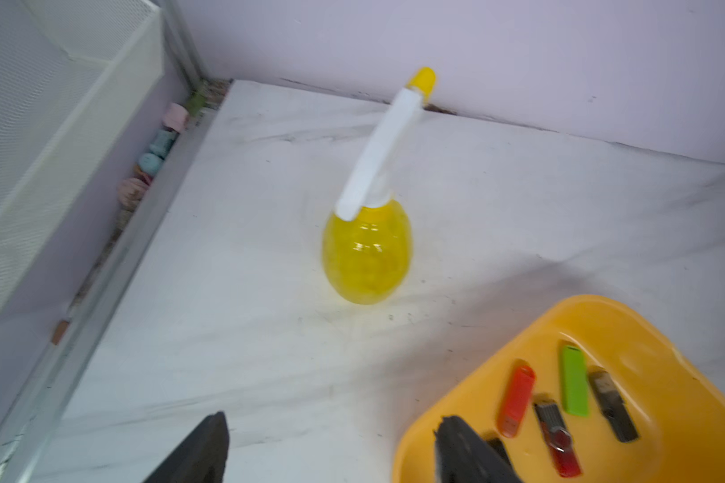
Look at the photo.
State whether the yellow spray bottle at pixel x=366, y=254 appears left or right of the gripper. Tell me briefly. For the yellow spray bottle at pixel x=366, y=254, it's right.
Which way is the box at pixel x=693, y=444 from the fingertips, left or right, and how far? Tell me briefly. It comes to 0.288 m right.
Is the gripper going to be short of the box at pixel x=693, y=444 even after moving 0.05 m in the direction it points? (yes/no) yes
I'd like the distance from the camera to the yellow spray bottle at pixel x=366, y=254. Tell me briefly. Depth: 0.242 m.
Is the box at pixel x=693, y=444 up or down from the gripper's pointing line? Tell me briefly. It's down in the gripper's frame.
